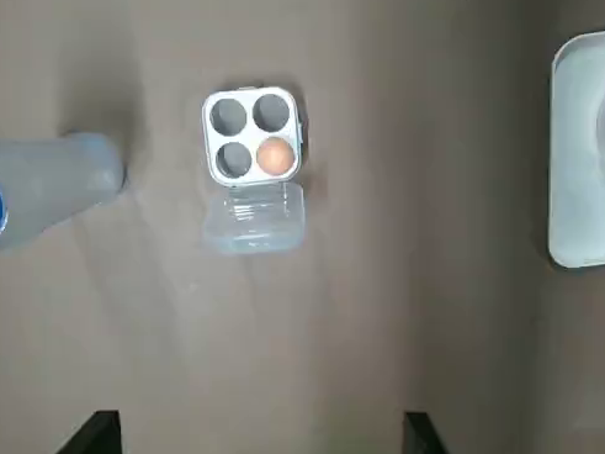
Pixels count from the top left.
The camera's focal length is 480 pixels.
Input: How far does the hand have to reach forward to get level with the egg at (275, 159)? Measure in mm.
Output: 381 mm
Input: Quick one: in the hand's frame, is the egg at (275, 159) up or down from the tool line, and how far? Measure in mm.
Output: 116 mm up
